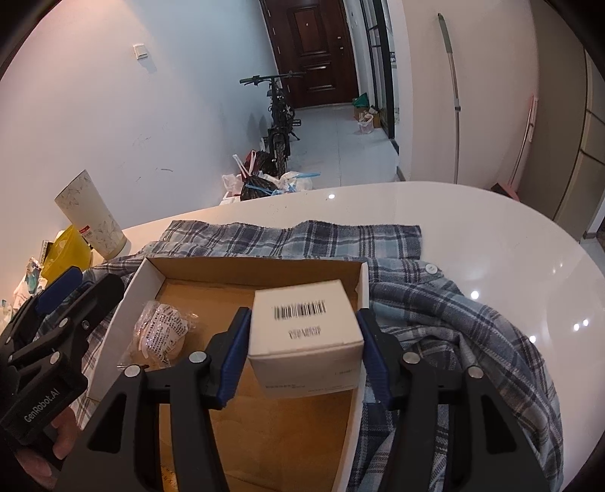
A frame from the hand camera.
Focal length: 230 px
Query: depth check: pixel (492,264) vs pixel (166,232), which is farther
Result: pixel (166,232)
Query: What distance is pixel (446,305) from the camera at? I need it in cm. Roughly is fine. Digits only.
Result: 15
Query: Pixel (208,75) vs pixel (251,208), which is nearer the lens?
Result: pixel (251,208)
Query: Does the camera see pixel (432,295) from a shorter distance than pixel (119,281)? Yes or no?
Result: No
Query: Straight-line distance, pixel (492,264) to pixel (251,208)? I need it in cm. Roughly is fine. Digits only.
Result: 33
